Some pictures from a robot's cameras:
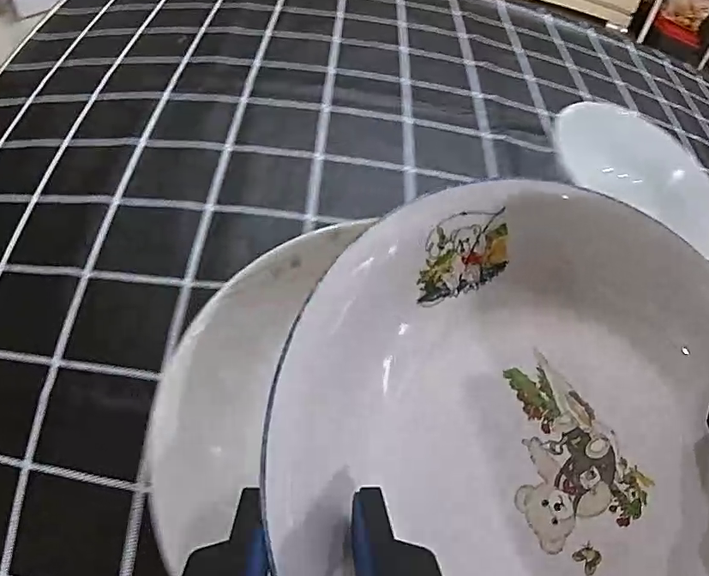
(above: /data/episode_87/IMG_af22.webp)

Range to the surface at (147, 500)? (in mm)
171

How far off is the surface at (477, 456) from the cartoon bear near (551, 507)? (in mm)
28

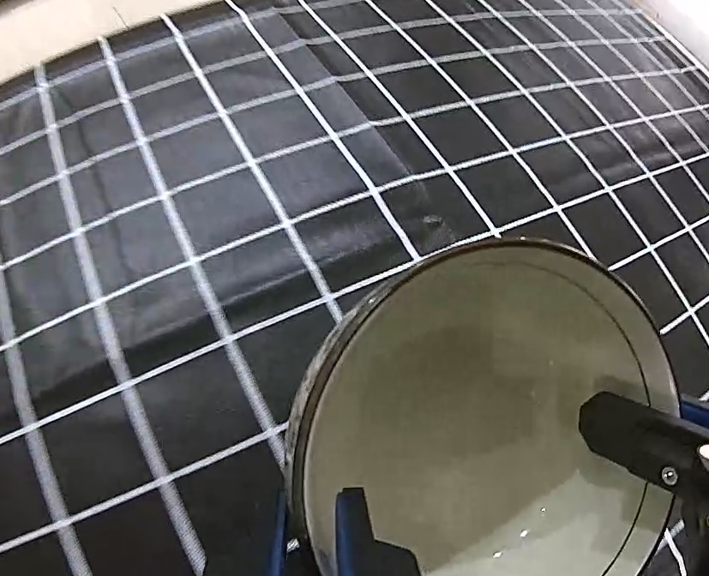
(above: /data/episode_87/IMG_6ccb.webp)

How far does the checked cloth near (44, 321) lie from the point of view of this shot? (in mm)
225

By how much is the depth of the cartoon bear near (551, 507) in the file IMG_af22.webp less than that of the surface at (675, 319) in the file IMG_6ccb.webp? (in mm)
140

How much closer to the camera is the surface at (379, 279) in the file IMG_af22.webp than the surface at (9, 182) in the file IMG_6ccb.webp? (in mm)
122

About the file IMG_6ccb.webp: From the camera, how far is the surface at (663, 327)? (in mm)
270

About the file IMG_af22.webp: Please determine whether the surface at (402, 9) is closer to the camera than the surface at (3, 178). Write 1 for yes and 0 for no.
0

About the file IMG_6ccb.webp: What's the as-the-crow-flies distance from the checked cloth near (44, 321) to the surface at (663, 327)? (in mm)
336

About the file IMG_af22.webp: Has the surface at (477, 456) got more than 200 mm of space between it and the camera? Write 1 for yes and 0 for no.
0

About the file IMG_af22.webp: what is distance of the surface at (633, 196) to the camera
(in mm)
283

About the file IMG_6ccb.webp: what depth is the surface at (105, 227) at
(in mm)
253

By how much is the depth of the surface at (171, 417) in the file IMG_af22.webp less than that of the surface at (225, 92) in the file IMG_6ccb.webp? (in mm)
168

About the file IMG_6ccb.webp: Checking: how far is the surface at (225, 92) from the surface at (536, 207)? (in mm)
201

